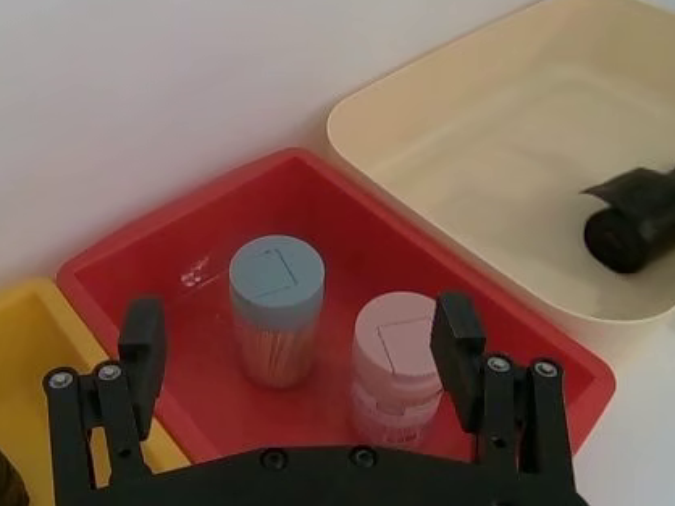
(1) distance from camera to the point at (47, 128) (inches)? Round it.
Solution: 12 inches from the camera.
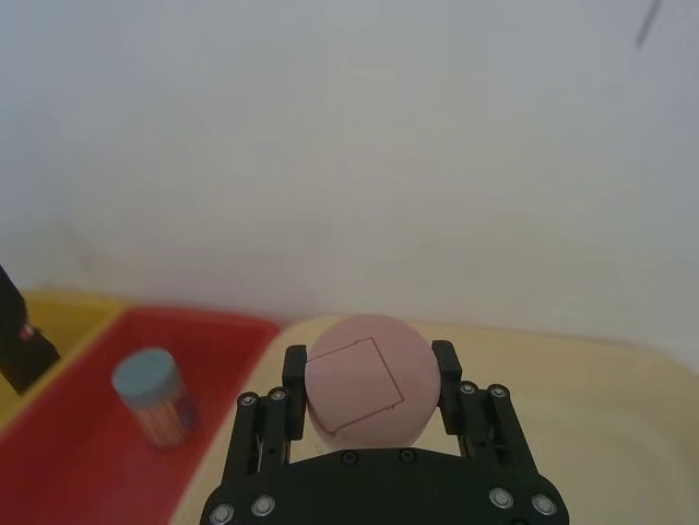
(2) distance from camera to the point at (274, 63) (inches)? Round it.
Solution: 12 inches from the camera.
